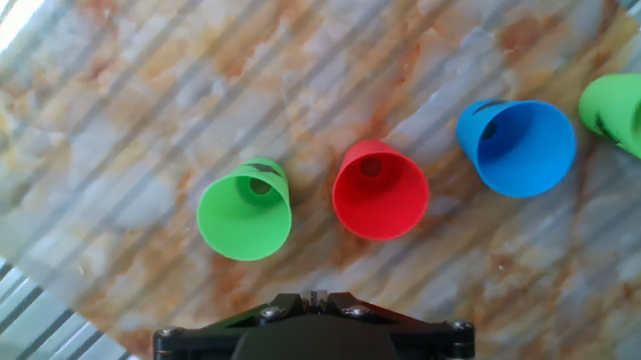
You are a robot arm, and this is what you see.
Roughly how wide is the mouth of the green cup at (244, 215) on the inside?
6.6 centimeters
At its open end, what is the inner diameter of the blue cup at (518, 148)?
6.9 centimeters
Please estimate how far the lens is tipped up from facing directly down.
16°
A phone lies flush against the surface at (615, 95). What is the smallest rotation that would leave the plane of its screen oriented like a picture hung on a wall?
8°
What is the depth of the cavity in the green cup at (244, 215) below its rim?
9.4 centimeters
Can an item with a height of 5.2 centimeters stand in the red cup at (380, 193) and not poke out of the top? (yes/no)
Yes
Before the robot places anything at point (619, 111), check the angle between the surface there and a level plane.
83°
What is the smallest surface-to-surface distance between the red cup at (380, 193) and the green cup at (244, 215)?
3.6 centimeters
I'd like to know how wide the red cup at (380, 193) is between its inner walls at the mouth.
6.9 centimeters
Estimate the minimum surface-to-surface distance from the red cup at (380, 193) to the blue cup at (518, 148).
3.6 centimeters
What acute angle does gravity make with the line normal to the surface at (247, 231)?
84°
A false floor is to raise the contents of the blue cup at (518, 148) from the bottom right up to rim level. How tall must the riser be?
9.2 centimeters
